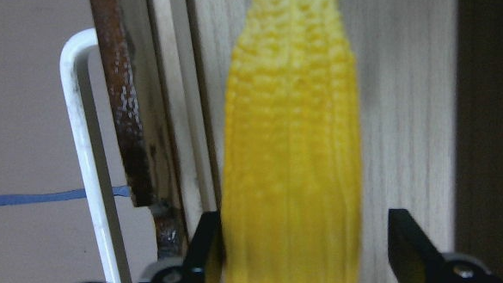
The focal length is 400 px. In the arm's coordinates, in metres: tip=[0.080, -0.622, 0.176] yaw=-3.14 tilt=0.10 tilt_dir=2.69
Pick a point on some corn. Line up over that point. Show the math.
Corn: pixel (291, 187)
Where the gripper would land: (303, 228)
Error right in the image ≈ -0.006 m
Error up in the image ≈ 0.021 m
Image right, in the arm's axes = (cos(yaw), sin(yaw)) = (cos(-3.14), sin(-3.14)) = (-1.000, -0.002)
Image up, in the arm's axes = (-sin(yaw), cos(yaw)) = (0.002, -1.000)
Move = error right · image right + error up · image up = -0.006 · (-1.000, -0.002) + 0.021 · (0.002, -1.000) = (0.006, -0.021) m
Target = tip + move = (0.080, -0.622) + (0.006, -0.021) = (0.086, -0.643) m
Length of the move = √(0.006² + (-0.021)²) = 0.022 m
Lined up before moving (within 0.02 m)? 0.022 ≥ 0.02, so no
